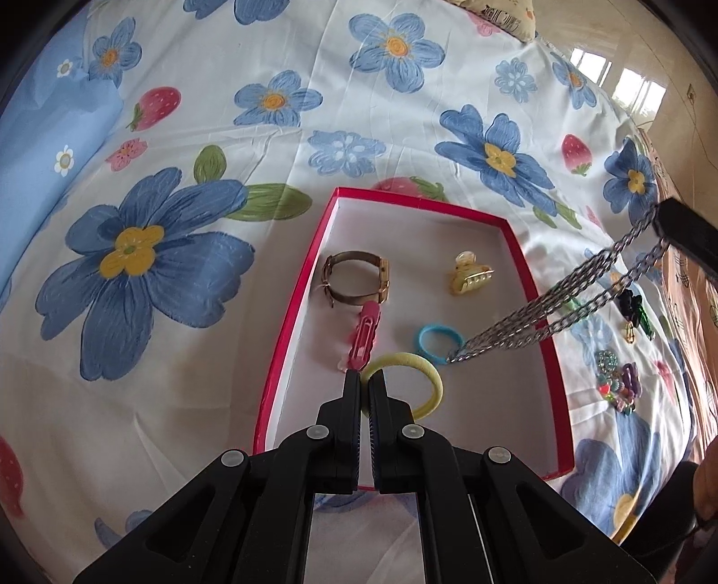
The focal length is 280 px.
- distance from camera to point <283, 174>: 31.6 cm
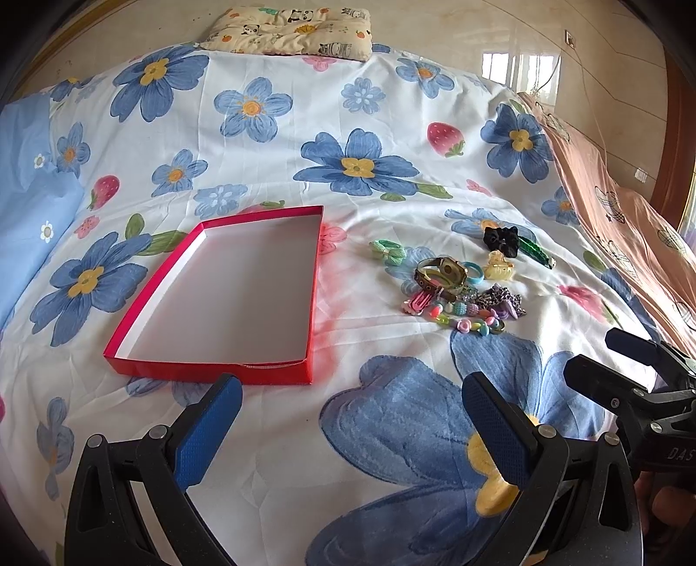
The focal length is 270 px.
- distance from camera to point <458, 462>: 14.0 cm
